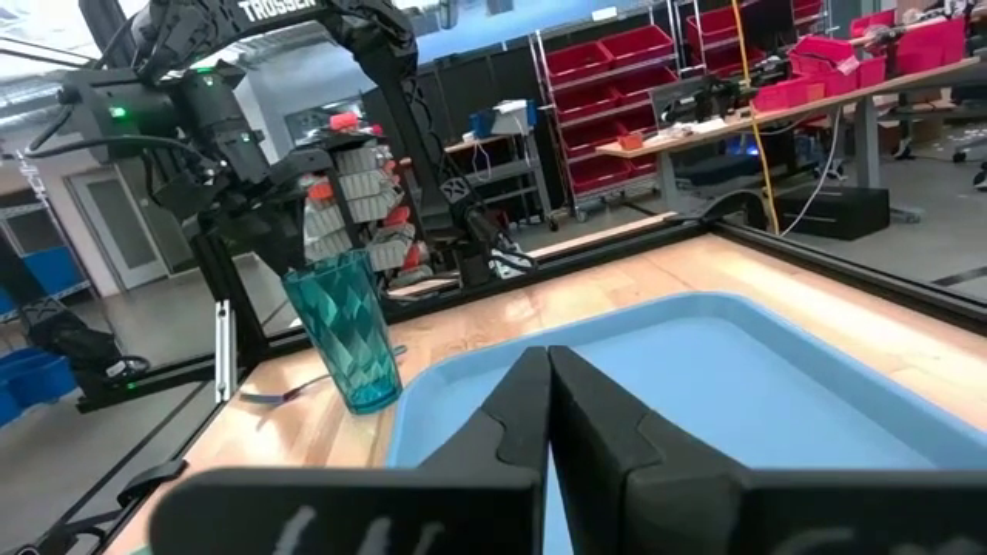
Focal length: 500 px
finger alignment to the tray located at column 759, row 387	7 in to the right; 6 in down
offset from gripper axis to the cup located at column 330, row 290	7 in to the left; 5 in down
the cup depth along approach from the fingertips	13 in
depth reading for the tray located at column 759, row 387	15 in
